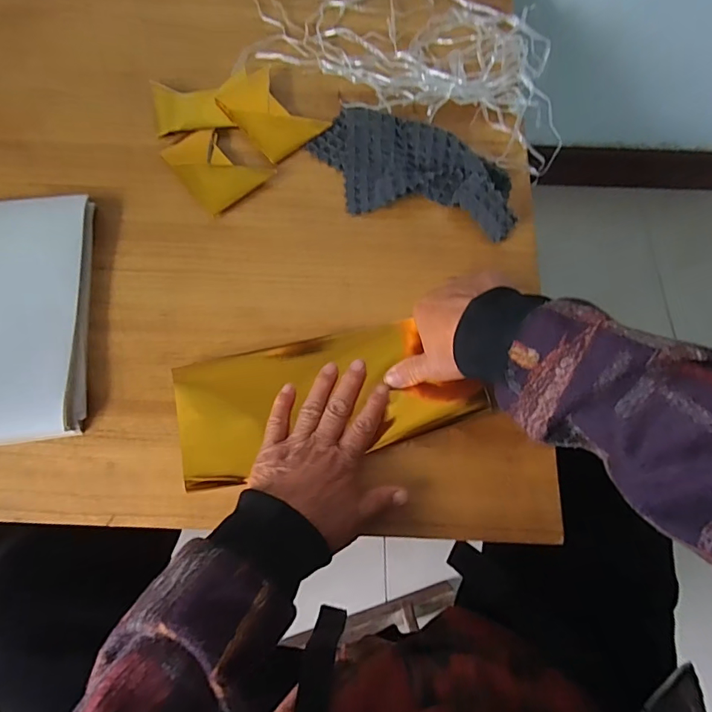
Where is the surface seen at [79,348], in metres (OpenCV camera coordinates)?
(-0.233, -0.007, 0.387)

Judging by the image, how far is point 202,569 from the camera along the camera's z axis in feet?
0.888

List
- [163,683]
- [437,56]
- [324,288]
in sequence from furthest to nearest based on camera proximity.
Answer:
[437,56] > [324,288] > [163,683]

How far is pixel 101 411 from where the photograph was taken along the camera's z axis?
37.9cm

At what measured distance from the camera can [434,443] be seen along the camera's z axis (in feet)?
1.248

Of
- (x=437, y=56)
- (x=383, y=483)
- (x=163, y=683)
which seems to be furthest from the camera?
(x=437, y=56)

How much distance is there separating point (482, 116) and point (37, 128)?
0.459 m

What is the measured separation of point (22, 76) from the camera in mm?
472

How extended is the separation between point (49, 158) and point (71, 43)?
6.34 inches

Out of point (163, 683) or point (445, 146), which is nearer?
point (163, 683)

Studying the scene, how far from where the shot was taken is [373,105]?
469mm

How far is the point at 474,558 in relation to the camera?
1.539ft

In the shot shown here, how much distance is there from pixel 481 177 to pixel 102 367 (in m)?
0.379

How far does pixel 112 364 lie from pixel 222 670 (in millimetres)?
253

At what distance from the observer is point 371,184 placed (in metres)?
0.441

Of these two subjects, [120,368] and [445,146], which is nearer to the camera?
[120,368]

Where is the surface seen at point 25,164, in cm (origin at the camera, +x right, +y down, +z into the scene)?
(-32.6, -19.0, 44.4)

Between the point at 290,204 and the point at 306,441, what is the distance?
230 millimetres

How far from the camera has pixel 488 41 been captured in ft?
1.585

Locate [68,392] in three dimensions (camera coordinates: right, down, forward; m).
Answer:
(-0.230, 0.028, 0.370)

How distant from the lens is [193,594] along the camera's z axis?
0.259 meters

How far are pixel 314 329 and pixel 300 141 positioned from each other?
20.1 cm

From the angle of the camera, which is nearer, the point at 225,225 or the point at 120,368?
the point at 120,368
